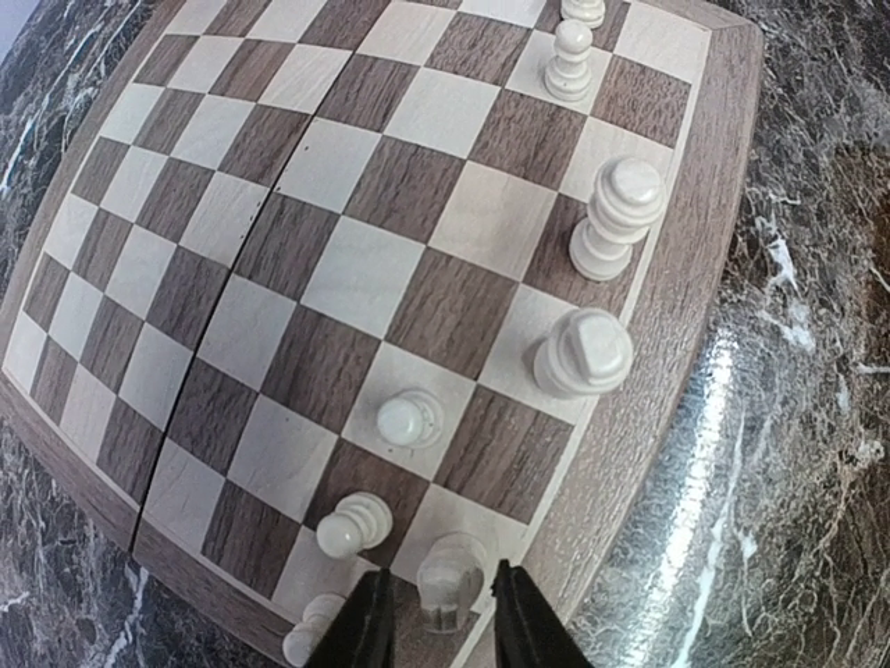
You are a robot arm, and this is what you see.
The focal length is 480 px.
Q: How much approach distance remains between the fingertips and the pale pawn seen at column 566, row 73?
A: The pale pawn seen at column 566, row 73: 8.9 cm.
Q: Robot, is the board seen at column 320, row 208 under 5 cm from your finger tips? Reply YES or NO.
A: NO
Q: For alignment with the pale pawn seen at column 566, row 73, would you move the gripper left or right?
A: From what I can see, right.
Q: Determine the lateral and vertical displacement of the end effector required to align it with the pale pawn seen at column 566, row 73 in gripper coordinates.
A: Shift 3.8 cm right and 10.9 cm up.
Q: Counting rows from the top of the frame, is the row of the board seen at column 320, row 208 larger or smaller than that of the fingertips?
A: The row number is smaller for the board seen at column 320, row 208.
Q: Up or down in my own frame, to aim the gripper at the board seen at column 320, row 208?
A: The gripper should go up.
